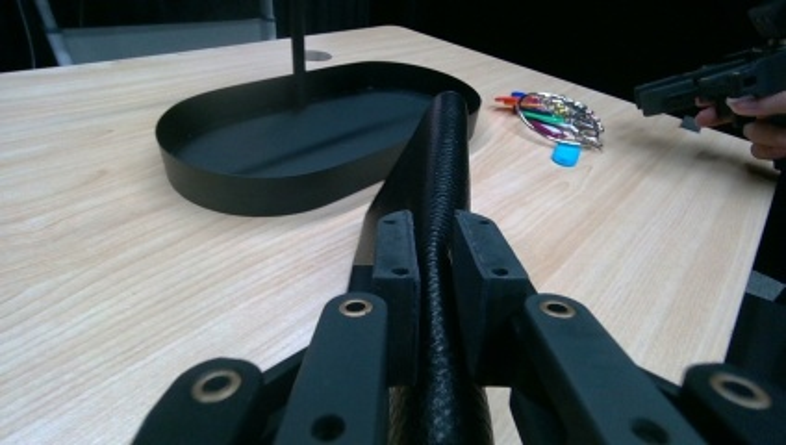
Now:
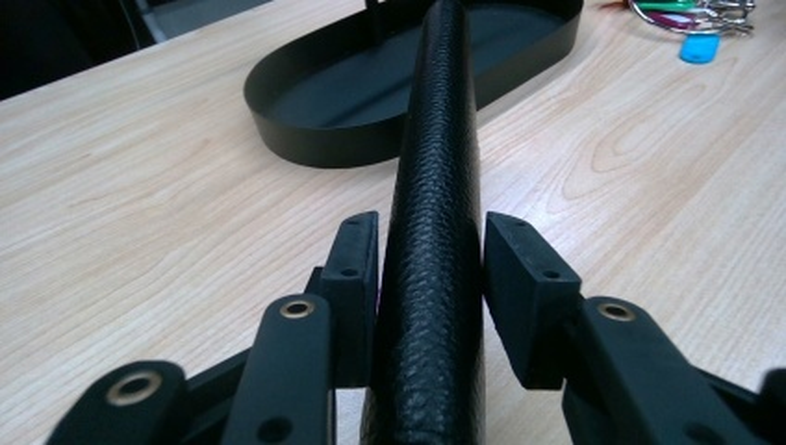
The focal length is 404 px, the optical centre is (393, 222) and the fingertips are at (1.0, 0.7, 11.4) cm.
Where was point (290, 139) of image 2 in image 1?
[198, 182]
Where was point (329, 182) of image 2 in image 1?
[233, 228]
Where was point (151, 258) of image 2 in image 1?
[6, 290]
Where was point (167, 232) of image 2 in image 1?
[35, 263]
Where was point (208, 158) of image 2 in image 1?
[102, 189]
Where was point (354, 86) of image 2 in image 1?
[273, 141]
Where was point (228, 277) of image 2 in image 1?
[103, 316]
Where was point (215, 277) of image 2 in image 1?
[87, 315]
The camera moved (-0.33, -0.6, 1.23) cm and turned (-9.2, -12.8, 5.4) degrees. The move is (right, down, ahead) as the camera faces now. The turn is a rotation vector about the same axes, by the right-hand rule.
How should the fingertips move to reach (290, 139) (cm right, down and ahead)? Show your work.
In image 1: (198, 182)
Lens distortion: small
Corrected for the turn = (198, 182) rotated by (9.2, 12.8, -5.4) degrees = (291, 134)
Shift in y = 134 - 139 = -5 px, too small to triangulate
Estimated depth ≈ 25.4 cm
Right of the camera = (x - centre x) · depth / focal length = (290 - 393) · 25.4 / 404 = -6.5 cm
Down from the camera = (y - centre y) · depth / focal length = (139 - 222) · 25.4 / 404 = -5.2 cm
Offset = (right, down, depth) - fingertips = (-6.5, -5.2, 25.4) - (1.0, 0.7, 11.4) = (-7.5, -5.9, 14.0) cm
Between the fingers? no
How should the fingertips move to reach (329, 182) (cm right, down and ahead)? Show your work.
In image 1: (233, 228)
Lens distortion: small
Corrected for the turn = (233, 228) rotated by (9.2, 12.8, -5.4) degrees = (328, 174)
Shift in y = 174 - 182 = -8 px, too small to triangulate
Estimated depth ≈ 25.2 cm
Right of the camera = (x - centre x) · depth / focal length = (329 - 393) · 25.2 / 404 = -4.0 cm
Down from the camera = (y - centre y) · depth / focal length = (182 - 222) · 25.2 / 404 = -2.5 cm
Offset = (right, down, depth) - fingertips = (-4.0, -2.5, 25.2) - (1.0, 0.7, 11.4) = (-5.0, -3.2, 13.8) cm
Between the fingers? no
